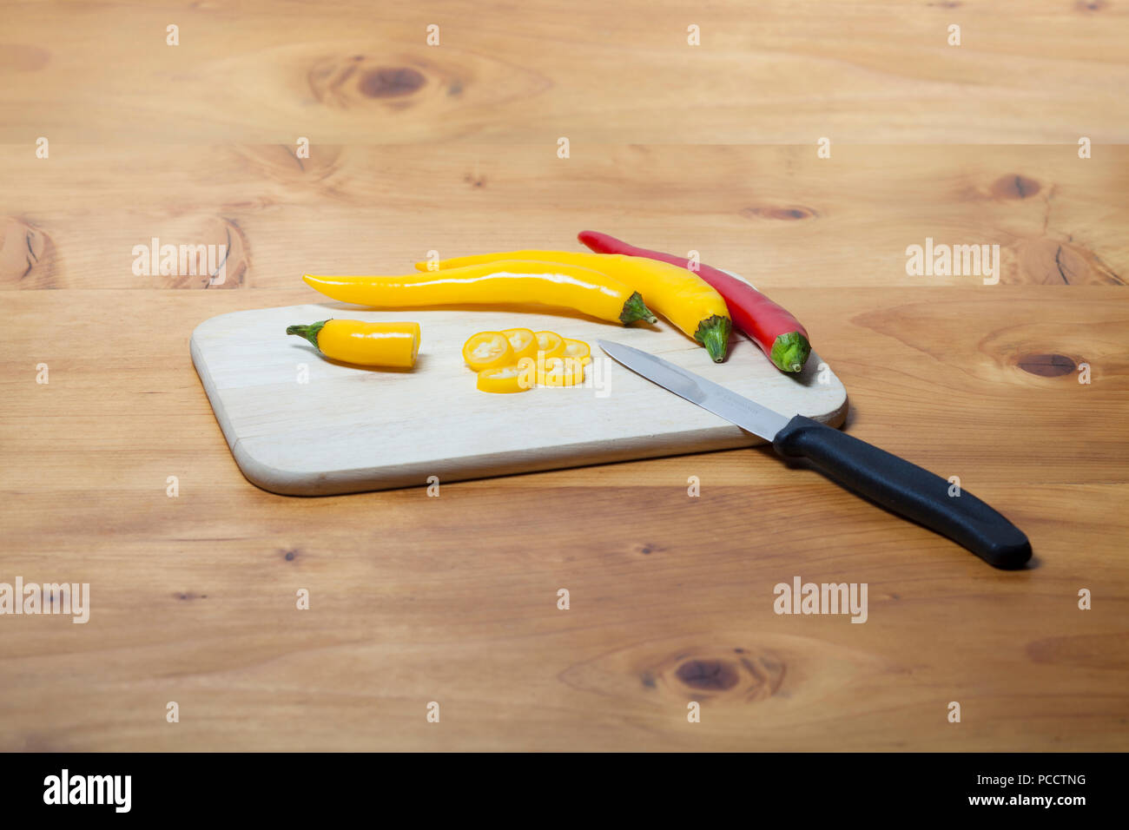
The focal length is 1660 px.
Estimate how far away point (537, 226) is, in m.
0.90
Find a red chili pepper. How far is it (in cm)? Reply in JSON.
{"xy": [737, 300], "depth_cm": 74.2}
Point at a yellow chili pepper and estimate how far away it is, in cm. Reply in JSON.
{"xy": [496, 288], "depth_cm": 76.2}
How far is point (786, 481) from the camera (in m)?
0.67
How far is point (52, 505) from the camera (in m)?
0.65
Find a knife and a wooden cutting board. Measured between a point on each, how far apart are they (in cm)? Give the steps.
Knife: at (847, 462), depth: about 63.6 cm
Wooden cutting board: at (458, 420), depth: about 67.2 cm
Gap across the image: about 15.3 cm
Depth gap = 67.2 - 63.6 = 3.6 cm
Total distance = sqrt(gap across the image^2 + depth gap^2) = sqrt(15.3^2 + 3.6^2) = 15.7 cm
